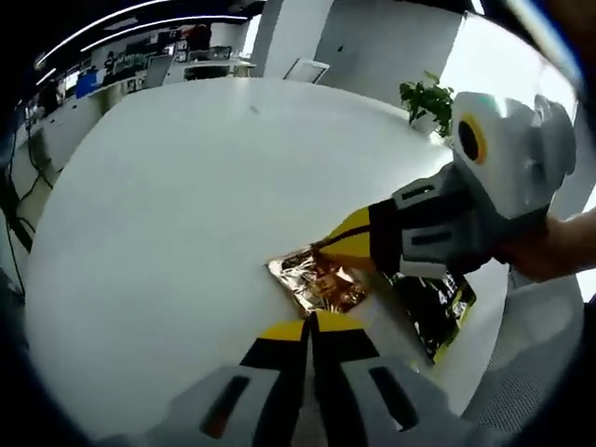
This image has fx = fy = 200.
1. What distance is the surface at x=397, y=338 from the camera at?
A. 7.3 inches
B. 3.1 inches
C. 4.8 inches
C
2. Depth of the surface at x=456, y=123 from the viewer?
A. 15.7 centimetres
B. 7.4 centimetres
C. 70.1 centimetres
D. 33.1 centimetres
B
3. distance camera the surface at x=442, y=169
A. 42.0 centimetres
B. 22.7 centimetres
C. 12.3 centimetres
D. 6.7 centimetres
C
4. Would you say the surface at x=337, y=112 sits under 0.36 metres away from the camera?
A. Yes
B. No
B
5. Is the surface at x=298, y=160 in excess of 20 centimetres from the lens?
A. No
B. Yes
B
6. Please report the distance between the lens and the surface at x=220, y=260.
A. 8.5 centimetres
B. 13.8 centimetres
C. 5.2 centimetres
B
